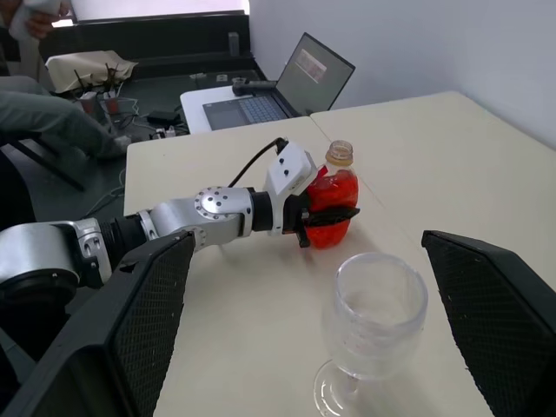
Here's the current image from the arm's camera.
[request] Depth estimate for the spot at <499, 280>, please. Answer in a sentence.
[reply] The spot at <499, 280> has a depth from the camera of 0.071 metres.
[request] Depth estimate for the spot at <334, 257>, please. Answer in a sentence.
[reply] The spot at <334, 257> has a depth from the camera of 0.459 metres.
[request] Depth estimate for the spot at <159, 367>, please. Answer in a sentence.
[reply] The spot at <159, 367> has a depth from the camera of 0.075 metres.
